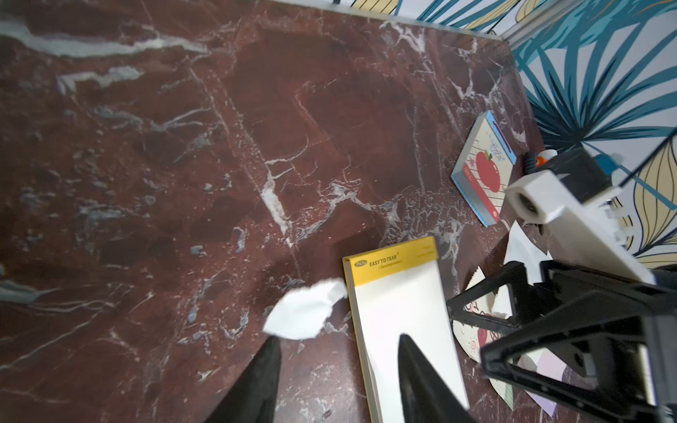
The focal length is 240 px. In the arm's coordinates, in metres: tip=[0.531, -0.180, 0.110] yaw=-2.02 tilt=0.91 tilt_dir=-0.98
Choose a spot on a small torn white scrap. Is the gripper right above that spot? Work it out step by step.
Small torn white scrap: at (304, 311)
Spot straight below the gripper: (273, 319)
Offset right in the picture ≈ 0.022 m
Offset up in the picture ≈ 0.004 m
Picture right, in the arm's axes = (cos(yaw), sin(yaw)) = (cos(-2.02), sin(-2.02)) = (-0.434, -0.901)
Picture up, in the arm's axes = (-sin(yaw), cos(yaw)) = (0.901, -0.434)
Move = offset right × picture right + offset up × picture up = 0.022 × (-0.434, -0.901) + 0.004 × (0.901, -0.434) = (-0.006, -0.022) m
Target = tip + move = (0.531, -0.180) + (-0.006, -0.022) = (0.525, -0.202) m
Length of the move = √((-0.006)² + (-0.022)²) = 0.023 m
Lined up (within 0.02 m)? 0.023 ≥ 0.02, so no
